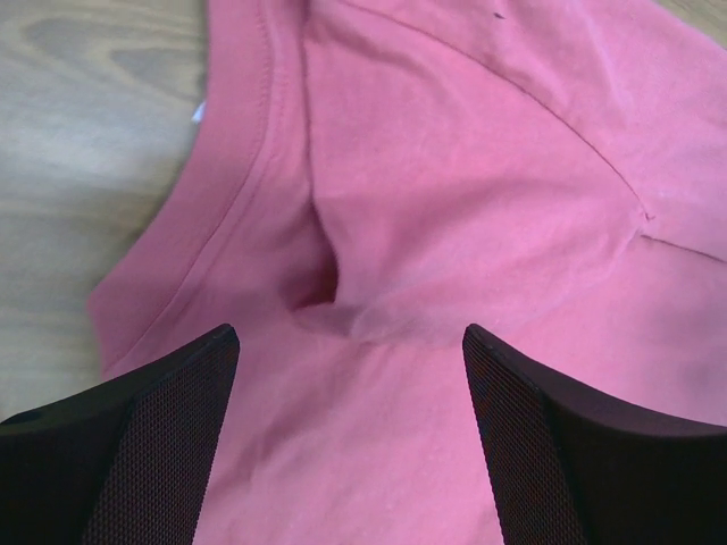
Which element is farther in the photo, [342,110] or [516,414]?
[342,110]

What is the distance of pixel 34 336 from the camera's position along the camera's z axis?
0.501 feet

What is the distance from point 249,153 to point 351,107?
0.157 ft

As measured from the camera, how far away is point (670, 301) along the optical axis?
0.30 m

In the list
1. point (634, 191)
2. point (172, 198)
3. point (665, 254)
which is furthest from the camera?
point (665, 254)

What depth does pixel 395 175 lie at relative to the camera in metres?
0.20

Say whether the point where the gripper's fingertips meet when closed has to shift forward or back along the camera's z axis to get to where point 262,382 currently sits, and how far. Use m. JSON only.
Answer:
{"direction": "forward", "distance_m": 0.040}

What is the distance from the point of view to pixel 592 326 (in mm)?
273

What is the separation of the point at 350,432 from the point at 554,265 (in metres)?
0.14

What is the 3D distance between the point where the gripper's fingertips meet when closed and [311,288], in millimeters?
48

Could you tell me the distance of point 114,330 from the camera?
6.40 inches

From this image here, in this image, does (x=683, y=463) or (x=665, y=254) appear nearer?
(x=683, y=463)

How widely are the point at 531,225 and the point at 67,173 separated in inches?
8.23

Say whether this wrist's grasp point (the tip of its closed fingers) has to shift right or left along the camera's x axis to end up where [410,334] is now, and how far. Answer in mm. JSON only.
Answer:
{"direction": "right", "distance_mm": 27}

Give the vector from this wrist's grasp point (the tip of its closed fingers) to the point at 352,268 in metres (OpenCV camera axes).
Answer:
(0.000, -0.023, 0.043)

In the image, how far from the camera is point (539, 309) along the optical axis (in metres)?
0.24

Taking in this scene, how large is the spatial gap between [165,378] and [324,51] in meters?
0.14

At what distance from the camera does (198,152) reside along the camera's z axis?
165 mm

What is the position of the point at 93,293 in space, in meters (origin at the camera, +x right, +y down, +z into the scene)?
(-0.098, 0.006, 0.158)

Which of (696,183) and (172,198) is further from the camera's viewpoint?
(696,183)

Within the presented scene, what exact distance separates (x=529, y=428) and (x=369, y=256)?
0.12 m

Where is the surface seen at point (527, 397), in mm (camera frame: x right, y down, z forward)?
(34, 25, 92)

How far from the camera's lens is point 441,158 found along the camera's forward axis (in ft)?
0.68

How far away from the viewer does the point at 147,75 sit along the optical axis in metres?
0.15

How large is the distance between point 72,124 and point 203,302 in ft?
0.25

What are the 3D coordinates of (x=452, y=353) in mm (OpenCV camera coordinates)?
(45, 39, 231)

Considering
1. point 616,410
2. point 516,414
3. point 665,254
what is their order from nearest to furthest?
point 616,410, point 516,414, point 665,254
